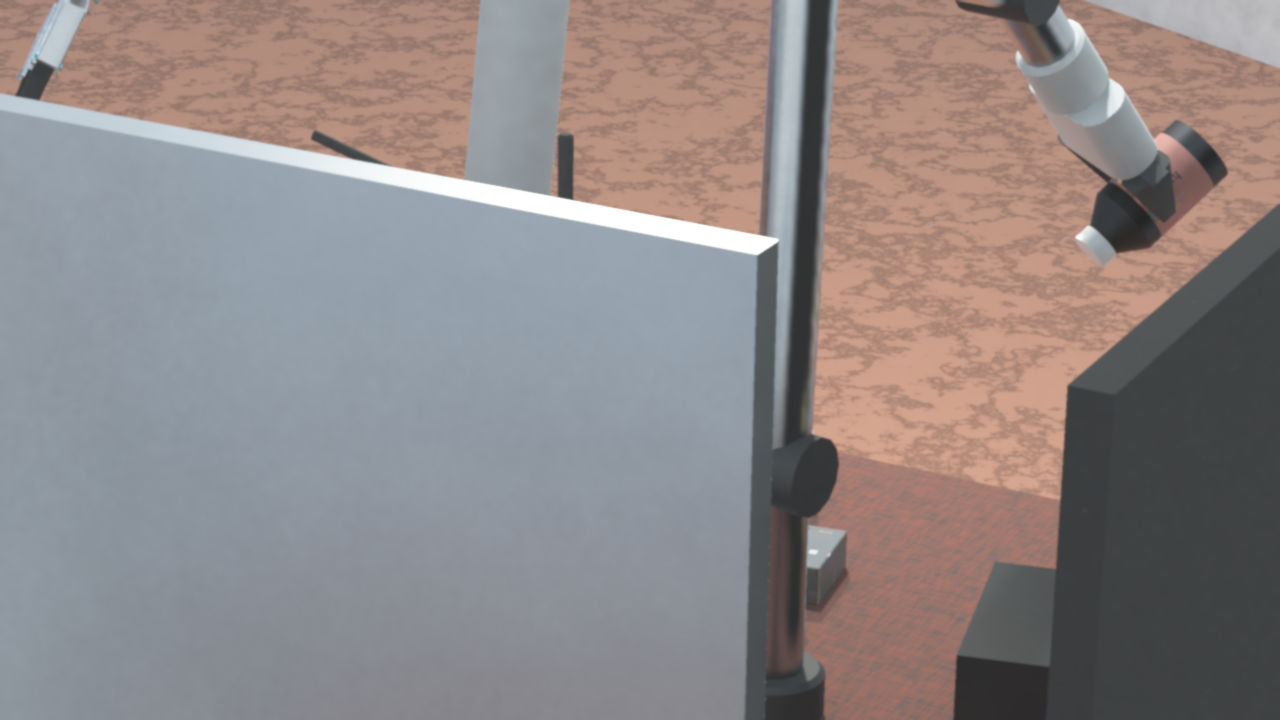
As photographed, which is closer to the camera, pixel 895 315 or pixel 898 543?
pixel 898 543

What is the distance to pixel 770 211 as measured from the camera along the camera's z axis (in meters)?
2.168

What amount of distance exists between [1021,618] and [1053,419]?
2.520m

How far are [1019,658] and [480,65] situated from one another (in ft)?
2.073

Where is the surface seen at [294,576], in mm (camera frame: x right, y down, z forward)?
(-159, 99, 1594)

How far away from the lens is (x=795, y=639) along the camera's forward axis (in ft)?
7.444

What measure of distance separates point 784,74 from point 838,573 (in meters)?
0.498

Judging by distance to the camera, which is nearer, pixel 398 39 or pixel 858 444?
pixel 858 444

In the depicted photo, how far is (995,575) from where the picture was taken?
2.291 meters

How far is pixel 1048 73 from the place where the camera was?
243.2cm

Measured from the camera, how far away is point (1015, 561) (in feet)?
8.320

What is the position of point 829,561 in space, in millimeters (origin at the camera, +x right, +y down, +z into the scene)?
(135, 144, 2477)

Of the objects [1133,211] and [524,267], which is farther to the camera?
[1133,211]

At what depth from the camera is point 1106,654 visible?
1414 mm

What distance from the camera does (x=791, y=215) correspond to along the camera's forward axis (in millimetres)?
2164

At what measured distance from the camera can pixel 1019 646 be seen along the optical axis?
7.193 ft

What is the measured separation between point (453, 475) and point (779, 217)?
0.672m
